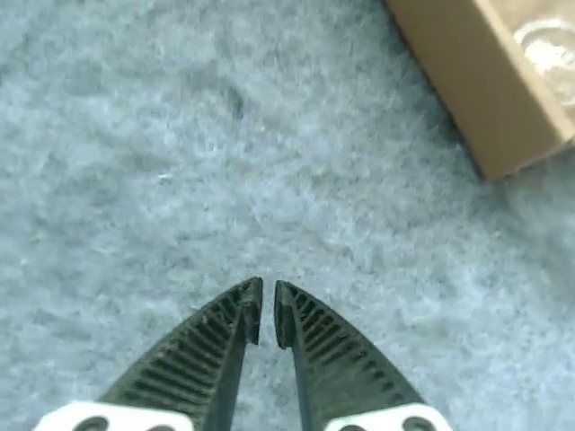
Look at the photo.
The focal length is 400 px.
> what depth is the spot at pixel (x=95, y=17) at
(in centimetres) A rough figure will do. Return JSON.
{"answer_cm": 15}
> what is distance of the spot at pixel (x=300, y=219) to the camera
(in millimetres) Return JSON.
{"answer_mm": 144}
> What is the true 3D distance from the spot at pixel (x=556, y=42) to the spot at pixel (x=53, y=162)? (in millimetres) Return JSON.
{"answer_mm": 196}
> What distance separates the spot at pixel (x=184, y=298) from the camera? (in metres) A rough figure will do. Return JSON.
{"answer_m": 0.14}
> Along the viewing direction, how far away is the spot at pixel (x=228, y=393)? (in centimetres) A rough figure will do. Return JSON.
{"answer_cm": 9}
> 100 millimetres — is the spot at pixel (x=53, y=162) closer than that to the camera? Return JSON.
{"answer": false}
